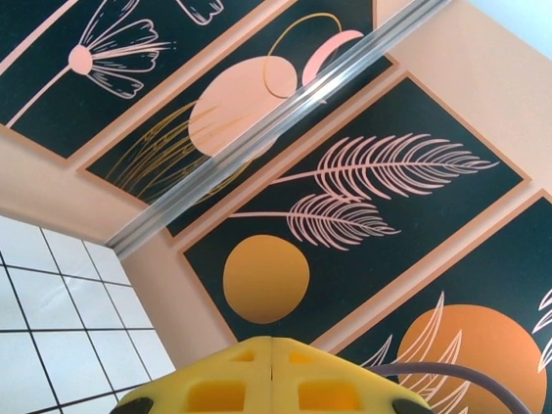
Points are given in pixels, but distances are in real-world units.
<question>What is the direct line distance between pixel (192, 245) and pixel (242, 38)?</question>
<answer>42.8 cm</answer>
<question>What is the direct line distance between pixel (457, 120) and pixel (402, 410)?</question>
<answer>81.0 cm</answer>
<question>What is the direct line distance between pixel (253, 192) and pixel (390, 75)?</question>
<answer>38.0 cm</answer>
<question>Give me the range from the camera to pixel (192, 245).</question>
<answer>83.2 cm</answer>
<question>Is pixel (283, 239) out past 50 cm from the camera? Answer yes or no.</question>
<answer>yes</answer>
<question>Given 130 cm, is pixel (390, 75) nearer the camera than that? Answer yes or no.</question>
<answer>yes</answer>
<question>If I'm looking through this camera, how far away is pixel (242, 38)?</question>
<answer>63.3 cm</answer>
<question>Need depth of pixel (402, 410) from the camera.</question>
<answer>6.0 cm</answer>
